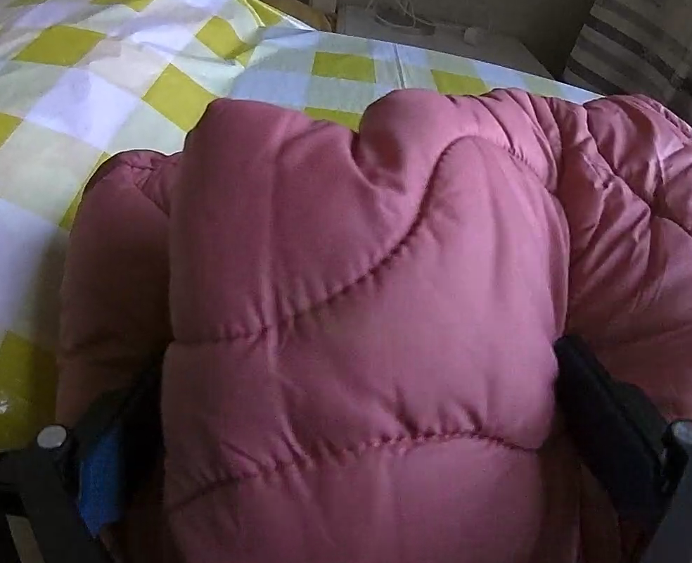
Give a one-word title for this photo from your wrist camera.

Padding

depth from camera for the spot at (440, 35)
Answer in m. Number only.

0.953

What's the length of the vector from the point at (264, 341) to the point at (68, 190) in m? Number only.

0.176

Give me the depth of the point at (264, 341). Answer in m. Number only.

0.078

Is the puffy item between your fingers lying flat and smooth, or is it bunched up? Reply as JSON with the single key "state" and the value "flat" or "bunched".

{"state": "bunched"}

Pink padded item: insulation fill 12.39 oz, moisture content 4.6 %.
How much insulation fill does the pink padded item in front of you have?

The pink padded item has 12.39 oz of insulation fill.

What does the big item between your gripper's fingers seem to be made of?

It seems to be made of padded, stitched fabric with a slightly shiny finish.

